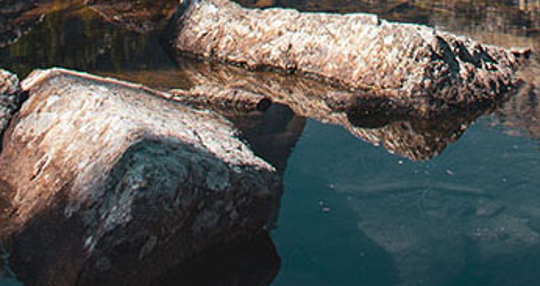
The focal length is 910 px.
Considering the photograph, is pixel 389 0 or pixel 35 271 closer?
pixel 35 271

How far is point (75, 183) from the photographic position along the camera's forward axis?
12.6ft

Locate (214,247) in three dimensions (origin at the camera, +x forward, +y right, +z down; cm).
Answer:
(386, -23, 44)

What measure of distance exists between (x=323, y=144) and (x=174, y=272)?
5.44 ft

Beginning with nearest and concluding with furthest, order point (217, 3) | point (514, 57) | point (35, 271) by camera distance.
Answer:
point (35, 271) → point (514, 57) → point (217, 3)

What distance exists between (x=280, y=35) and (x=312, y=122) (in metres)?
1.30

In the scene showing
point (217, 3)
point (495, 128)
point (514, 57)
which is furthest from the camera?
point (217, 3)

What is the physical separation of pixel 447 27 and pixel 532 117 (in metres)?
2.16

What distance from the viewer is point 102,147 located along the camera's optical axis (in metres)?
3.96

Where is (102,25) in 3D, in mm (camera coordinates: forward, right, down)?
(8254, -1466, -1028)

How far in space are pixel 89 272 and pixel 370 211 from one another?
142 centimetres

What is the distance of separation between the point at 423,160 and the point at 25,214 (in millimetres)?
2018

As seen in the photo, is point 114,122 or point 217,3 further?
point 217,3

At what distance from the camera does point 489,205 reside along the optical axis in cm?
421

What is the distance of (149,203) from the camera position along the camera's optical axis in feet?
11.6

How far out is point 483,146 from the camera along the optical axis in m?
4.92

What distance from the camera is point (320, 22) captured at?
20.9 ft

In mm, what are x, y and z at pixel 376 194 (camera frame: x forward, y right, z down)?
(4427, 526, 253)

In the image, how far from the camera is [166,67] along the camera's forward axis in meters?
6.84

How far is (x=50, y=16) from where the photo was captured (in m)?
8.72

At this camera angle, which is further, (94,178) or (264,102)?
(264,102)

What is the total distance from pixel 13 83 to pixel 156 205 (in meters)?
2.02

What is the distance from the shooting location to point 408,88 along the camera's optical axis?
5437 millimetres
